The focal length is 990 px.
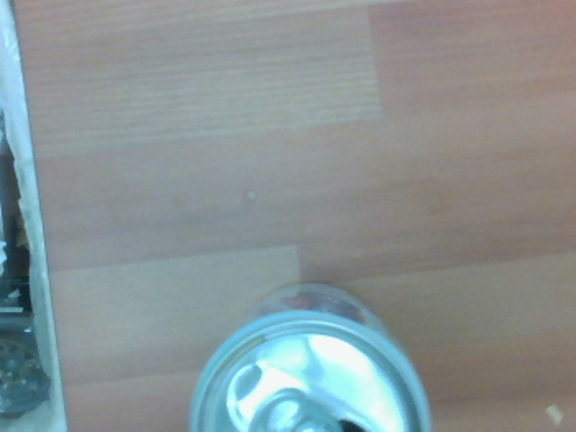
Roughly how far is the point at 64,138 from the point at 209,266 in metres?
0.074

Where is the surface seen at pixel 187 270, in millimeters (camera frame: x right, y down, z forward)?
(-38, 21, 379)

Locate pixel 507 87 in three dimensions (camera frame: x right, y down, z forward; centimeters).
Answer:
(8.3, -4.9, 37.7)

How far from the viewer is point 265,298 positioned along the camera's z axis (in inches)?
14.82

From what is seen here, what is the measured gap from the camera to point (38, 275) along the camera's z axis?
0.450m

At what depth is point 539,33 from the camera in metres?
0.377

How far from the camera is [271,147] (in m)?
0.379

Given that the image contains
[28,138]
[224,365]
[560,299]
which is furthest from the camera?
[28,138]

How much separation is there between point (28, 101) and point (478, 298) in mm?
187

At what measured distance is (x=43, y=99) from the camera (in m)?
0.382

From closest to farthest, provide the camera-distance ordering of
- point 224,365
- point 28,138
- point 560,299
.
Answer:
point 224,365
point 560,299
point 28,138

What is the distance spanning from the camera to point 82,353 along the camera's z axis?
14.95 inches

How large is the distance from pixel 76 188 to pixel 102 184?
10 millimetres

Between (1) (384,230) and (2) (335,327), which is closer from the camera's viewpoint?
(2) (335,327)

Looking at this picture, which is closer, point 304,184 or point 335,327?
point 335,327

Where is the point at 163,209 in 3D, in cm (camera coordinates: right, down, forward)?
(-4.8, -0.3, 37.9)

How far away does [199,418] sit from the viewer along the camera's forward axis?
9.10 inches

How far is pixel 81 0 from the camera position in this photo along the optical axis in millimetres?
382

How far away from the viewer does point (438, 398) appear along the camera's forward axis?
14.78 inches

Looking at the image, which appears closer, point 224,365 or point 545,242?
point 224,365

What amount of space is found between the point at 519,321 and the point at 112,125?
0.562ft

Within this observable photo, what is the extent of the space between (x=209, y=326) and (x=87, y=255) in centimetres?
5.4

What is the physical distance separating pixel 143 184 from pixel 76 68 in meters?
0.052
